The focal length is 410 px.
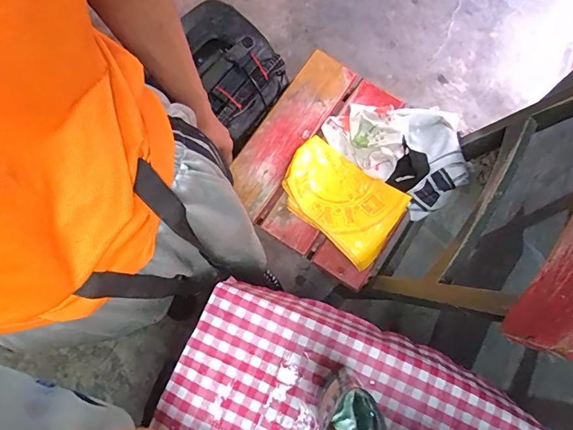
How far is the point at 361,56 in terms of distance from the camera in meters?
1.394

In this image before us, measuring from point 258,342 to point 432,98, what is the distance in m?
1.109

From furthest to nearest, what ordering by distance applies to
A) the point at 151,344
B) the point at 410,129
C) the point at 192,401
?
the point at 151,344 > the point at 410,129 > the point at 192,401

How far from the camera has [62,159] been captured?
0.326 metres

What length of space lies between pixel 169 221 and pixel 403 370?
0.346 m

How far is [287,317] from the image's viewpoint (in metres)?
0.539

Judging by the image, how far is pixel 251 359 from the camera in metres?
0.530

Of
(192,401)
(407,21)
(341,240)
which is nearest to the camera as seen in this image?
(192,401)

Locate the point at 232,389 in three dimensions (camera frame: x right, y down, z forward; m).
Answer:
(-0.068, 0.222, 0.522)

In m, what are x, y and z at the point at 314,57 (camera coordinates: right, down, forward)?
(0.062, -0.346, 0.886)

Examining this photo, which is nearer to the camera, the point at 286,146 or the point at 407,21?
the point at 286,146

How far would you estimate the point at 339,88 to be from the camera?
2.872ft

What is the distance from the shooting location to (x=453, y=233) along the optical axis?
3.931 feet

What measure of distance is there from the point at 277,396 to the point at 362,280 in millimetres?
345

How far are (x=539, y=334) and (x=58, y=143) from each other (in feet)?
1.486

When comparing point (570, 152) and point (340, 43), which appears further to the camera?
point (340, 43)

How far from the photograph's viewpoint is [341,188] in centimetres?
82.2

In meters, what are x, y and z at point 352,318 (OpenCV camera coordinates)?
(0.096, 0.148, 0.579)

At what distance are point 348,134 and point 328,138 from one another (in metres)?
0.043

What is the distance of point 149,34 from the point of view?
416mm

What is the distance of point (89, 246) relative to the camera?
0.345 meters

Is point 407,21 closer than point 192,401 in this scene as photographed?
No

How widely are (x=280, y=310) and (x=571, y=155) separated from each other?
2.256ft
